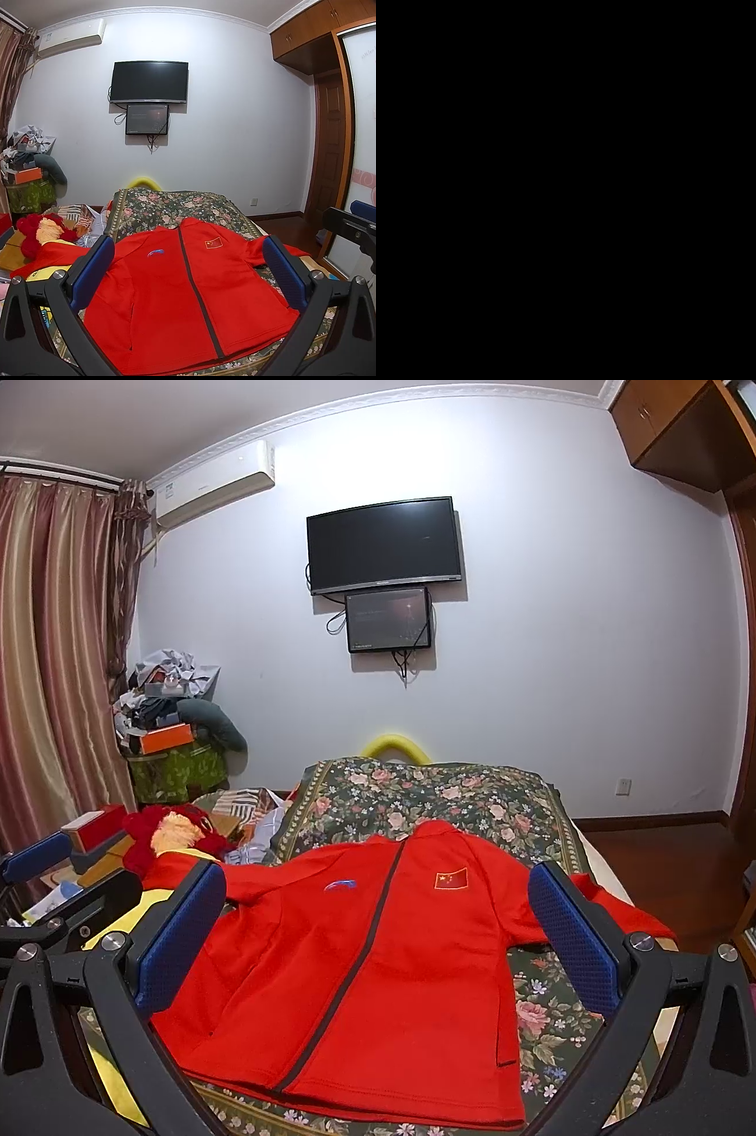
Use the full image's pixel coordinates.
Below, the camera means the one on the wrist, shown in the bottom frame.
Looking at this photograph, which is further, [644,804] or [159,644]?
[159,644]

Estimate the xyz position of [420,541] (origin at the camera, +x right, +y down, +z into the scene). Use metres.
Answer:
(0.198, -0.984, 1.401)

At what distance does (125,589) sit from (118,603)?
12.1cm

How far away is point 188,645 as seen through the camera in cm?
186.8

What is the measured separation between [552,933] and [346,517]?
1809 millimetres

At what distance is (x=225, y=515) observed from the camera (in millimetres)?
1591

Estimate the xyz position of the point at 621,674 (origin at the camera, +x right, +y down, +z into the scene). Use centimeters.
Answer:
(119.9, -41.8, 142.5)

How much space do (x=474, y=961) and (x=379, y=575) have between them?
1557mm

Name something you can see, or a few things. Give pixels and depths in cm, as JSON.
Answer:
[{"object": "floral bedspread", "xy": [443, 799], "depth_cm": 92.0}]

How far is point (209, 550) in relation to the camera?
5.486ft

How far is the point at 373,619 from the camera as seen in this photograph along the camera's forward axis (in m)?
1.552

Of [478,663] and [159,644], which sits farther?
[159,644]

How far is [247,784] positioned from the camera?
2035mm

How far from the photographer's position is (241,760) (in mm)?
1996

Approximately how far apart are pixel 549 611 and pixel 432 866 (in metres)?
1.396

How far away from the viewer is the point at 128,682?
1847mm

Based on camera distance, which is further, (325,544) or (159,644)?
(159,644)

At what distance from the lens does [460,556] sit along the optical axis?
143.0 cm
